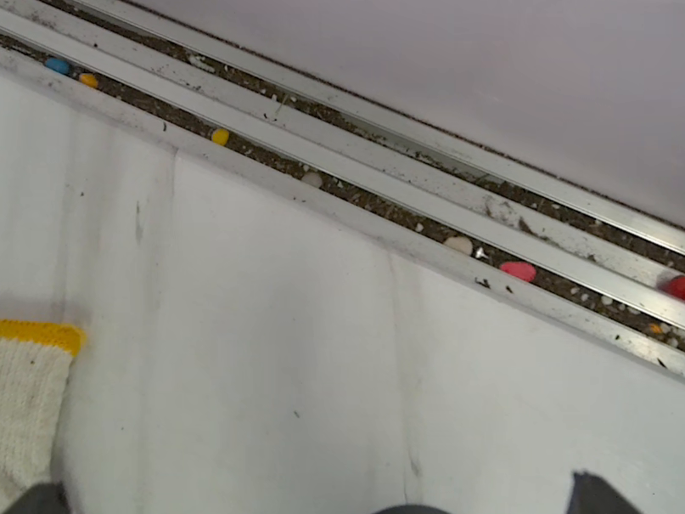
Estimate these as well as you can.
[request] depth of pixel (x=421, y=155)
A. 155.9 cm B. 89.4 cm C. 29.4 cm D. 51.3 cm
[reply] C
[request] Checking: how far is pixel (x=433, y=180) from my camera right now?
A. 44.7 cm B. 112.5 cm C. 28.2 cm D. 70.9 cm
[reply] C
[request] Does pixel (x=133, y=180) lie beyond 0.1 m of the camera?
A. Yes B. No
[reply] A
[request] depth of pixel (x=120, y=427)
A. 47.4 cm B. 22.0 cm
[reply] B
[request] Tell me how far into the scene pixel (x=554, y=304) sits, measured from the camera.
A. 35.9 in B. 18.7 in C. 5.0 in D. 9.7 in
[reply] D
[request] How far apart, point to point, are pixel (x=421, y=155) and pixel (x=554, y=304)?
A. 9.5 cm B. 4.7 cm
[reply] A
